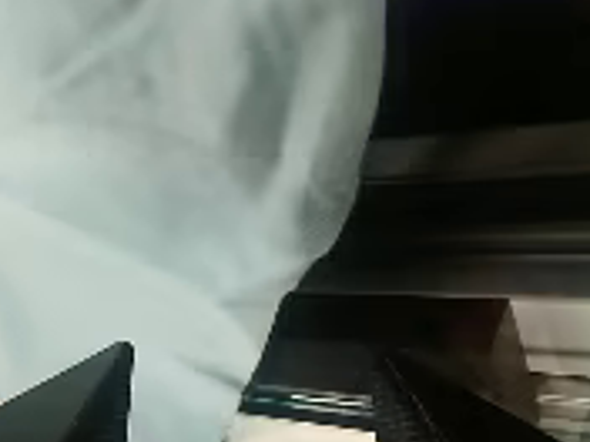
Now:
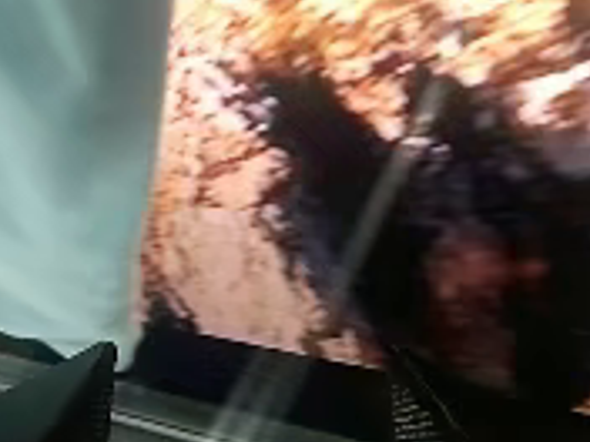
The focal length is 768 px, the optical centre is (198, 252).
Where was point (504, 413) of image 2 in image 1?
on the gripper
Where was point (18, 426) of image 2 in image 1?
on the gripper
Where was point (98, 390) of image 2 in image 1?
on the gripper
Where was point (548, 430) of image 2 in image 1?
on the gripper
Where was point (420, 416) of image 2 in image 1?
on the gripper
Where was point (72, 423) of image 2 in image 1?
on the gripper
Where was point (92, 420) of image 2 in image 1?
on the gripper
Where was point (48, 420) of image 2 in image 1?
on the gripper
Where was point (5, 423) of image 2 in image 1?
on the gripper
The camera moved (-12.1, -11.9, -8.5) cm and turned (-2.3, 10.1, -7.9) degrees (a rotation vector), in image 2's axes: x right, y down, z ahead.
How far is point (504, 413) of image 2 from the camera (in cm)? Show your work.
Match in image 1: it moves with the camera, so can't triangulate
Depth ≈ 12.7 cm
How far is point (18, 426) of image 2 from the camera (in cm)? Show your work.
Match in image 1: it moves with the camera, so can't triangulate
Depth ≈ 12.3 cm
